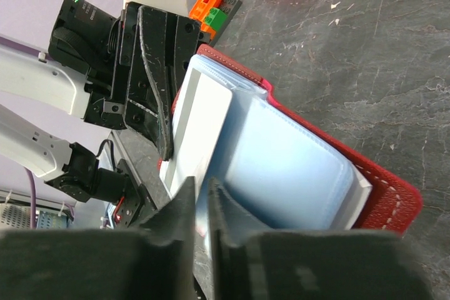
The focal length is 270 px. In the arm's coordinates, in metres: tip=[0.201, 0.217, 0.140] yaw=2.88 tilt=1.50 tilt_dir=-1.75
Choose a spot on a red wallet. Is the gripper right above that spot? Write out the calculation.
Red wallet: pixel (392, 206)
Where the gripper would land: (202, 181)
Offset right in the picture: about 0.079 m
Offset up in the picture: about -0.034 m
Picture right, in the arm's axes = (cos(yaw), sin(yaw)) = (cos(2.88), sin(2.88)) = (-0.966, 0.259)
Picture up, in the arm's axes = (-sin(yaw), cos(yaw)) = (-0.259, -0.966)
Move = offset right * picture right + offset up * picture up = 0.079 * (-0.966, 0.259) + (-0.034) * (-0.259, -0.966) = (-0.068, 0.053) m
Goal = tip + move = (0.201, 0.217) + (-0.068, 0.053) = (0.133, 0.270) m
Length of the move = sqrt((-0.068)^2 + 0.053^2) = 0.086 m
Lined up (within 0.02 m)? 0.086 >= 0.02, so no
